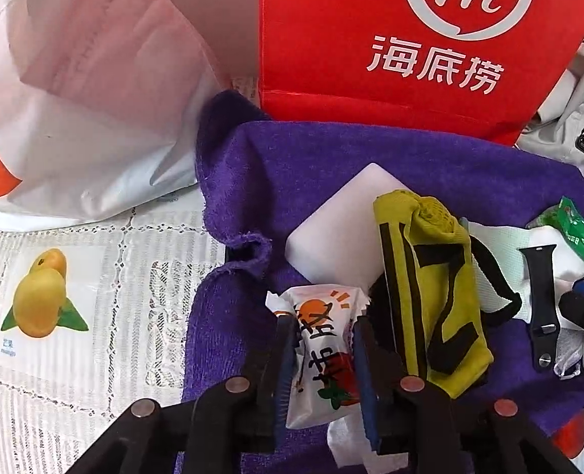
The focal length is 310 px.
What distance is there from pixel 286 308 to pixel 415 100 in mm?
164

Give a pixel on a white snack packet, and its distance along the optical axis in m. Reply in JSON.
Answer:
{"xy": [323, 350], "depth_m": 0.108}

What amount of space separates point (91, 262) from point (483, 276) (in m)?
0.247

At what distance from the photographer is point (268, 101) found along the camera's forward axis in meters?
0.199

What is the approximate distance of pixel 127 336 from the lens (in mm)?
161

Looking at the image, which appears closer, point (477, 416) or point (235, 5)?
point (477, 416)

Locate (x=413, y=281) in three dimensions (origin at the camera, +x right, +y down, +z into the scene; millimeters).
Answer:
(51, 19, 123)

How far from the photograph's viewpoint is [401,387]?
0.234 feet

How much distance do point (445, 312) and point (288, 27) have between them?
17.3 cm

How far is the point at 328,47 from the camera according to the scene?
159mm

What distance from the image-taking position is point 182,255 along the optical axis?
0.188 m

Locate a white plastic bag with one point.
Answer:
[75, 62]

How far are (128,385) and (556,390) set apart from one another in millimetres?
282

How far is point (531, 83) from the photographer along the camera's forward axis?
160 mm

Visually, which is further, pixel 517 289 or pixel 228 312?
pixel 517 289

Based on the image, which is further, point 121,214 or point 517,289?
point 121,214

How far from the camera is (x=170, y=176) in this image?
184mm

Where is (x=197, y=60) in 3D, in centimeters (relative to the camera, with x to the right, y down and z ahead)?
(-6.0, -10.7, 16.3)

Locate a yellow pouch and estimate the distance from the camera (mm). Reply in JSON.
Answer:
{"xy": [434, 290], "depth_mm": 132}

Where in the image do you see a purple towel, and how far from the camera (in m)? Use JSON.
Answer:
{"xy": [308, 158], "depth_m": 0.203}

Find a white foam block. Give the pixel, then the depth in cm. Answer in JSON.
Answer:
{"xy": [343, 224], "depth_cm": 16.3}

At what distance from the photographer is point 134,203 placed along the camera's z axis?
0.182 metres
